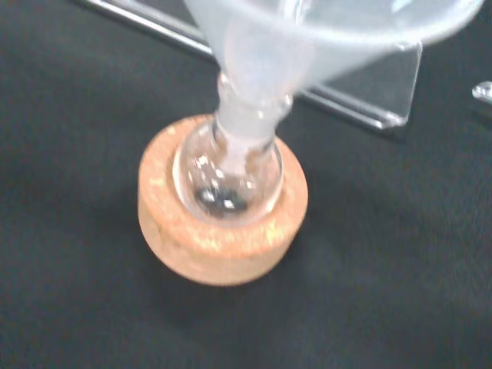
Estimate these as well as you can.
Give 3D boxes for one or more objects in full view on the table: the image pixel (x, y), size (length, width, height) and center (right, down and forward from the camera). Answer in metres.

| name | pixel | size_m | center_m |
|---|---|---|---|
| clear glass object | [229, 171] | [0.047, 0.032, 0.085] | [-0.007, -0.004, 0.197] |

